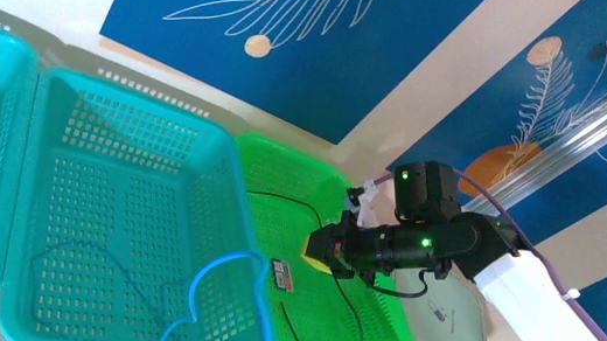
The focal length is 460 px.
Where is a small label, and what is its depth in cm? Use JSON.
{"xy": [281, 272], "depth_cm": 70.4}
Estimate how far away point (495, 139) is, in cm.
83.5
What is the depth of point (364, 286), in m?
0.713
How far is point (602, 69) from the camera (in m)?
0.740
